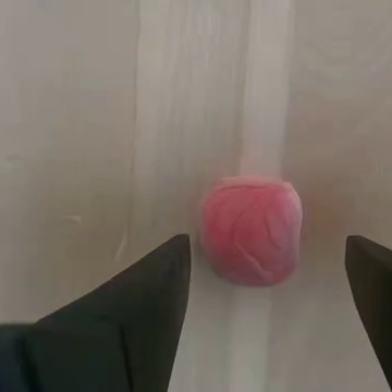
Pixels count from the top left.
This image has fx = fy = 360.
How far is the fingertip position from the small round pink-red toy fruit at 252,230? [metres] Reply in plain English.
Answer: The distance separating the small round pink-red toy fruit at 252,230 from the fingertips is 0.010 m.
